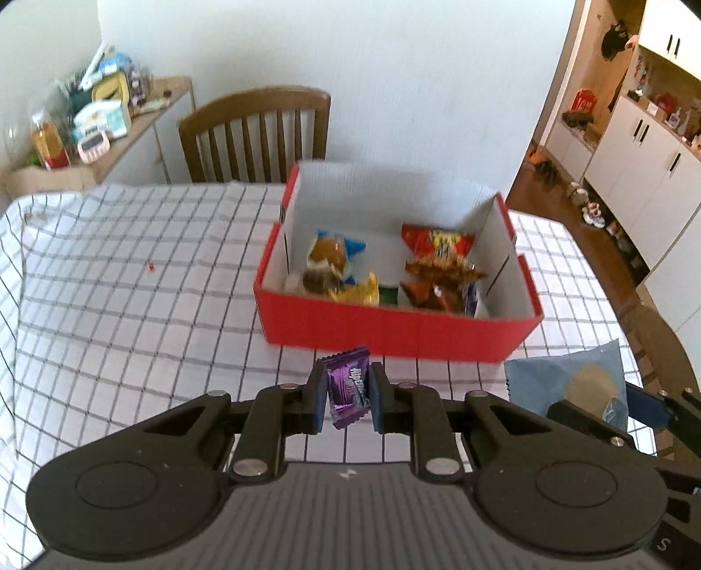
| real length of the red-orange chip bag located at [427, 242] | 96mm. |
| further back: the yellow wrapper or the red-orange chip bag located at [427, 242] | The red-orange chip bag. |
